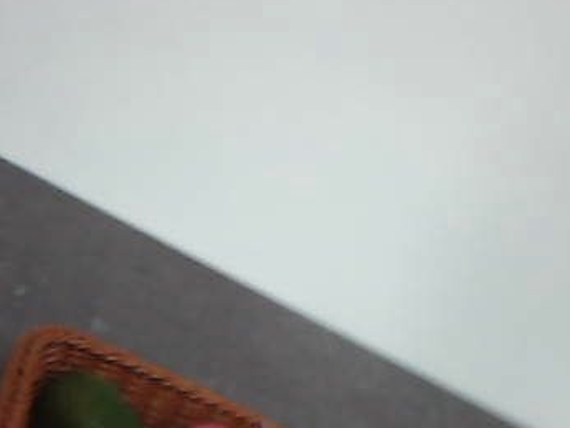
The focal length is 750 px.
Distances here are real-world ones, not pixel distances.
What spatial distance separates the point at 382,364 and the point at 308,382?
167 millimetres

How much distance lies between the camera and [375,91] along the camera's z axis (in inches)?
28.89

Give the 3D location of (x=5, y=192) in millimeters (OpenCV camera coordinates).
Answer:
(-250, -19, 680)

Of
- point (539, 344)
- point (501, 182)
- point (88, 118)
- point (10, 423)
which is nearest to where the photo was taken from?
point (10, 423)

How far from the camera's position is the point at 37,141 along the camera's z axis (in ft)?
2.382

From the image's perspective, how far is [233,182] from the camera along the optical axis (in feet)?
2.501

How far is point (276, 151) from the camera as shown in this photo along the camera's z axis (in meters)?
0.752

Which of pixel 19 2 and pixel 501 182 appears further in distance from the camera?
pixel 501 182

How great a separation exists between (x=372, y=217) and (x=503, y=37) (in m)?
0.214

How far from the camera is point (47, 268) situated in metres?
0.614

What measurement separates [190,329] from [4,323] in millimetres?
185

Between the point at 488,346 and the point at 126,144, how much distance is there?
0.476m

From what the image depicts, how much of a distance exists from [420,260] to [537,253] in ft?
0.429

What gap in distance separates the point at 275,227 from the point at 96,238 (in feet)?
0.611

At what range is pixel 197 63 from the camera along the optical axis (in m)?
0.707

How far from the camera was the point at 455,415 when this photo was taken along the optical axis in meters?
0.855

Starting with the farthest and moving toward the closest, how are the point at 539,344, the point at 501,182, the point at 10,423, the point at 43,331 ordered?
the point at 539,344
the point at 501,182
the point at 43,331
the point at 10,423

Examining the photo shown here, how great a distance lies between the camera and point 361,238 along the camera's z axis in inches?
31.63

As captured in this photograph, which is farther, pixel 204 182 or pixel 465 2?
pixel 204 182

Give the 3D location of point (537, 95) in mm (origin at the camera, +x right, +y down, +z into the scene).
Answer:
(247, -115, 751)

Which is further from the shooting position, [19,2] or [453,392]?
[453,392]

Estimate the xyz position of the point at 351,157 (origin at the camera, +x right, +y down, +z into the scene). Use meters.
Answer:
(0.066, -0.056, 0.761)

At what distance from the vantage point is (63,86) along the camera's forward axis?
70.6 cm
